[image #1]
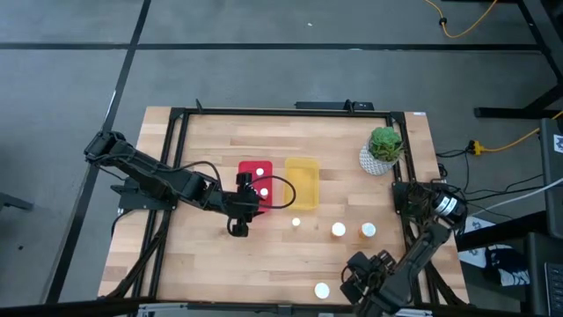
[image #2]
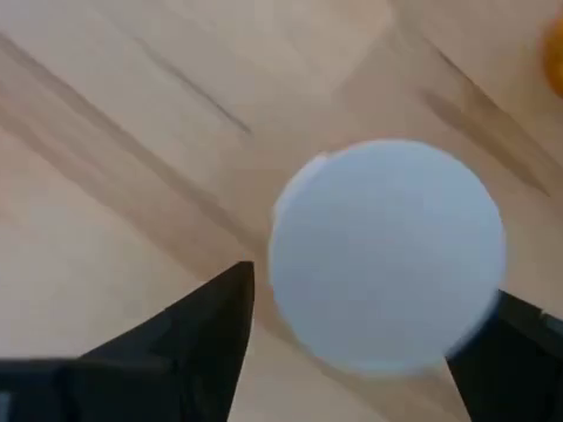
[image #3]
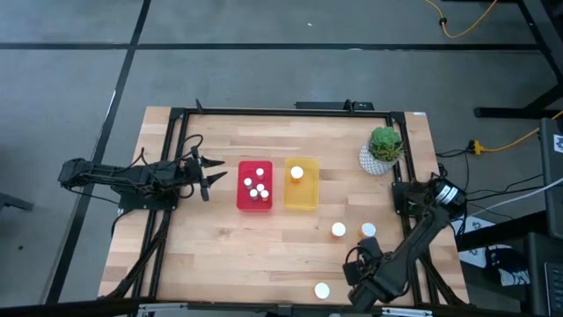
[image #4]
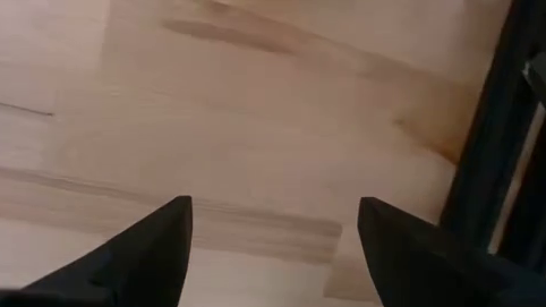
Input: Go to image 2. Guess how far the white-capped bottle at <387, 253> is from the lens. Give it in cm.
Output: 6.7 cm
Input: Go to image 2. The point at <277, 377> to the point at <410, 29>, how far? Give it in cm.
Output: 13.4 cm
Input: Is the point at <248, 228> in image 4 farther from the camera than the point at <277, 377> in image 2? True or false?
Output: True
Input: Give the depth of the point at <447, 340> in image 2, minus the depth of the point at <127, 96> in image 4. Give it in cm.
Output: -8.9 cm
